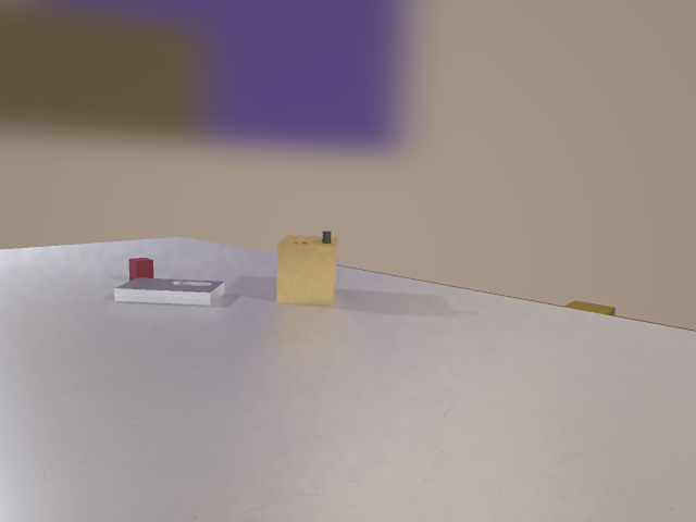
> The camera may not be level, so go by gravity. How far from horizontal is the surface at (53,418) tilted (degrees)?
Around 0 degrees
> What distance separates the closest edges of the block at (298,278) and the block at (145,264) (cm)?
Around 18 centimeters
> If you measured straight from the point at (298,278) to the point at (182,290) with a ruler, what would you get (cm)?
Around 13 centimeters
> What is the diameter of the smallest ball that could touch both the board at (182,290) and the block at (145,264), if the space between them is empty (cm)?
Around 3 centimeters
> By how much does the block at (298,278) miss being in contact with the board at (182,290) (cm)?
Around 7 centimeters
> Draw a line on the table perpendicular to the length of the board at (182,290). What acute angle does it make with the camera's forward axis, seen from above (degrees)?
Around 1 degree
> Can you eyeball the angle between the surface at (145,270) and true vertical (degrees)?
Around 0 degrees
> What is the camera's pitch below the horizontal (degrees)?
Around 9 degrees
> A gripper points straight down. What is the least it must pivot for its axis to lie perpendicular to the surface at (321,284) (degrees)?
Around 90 degrees
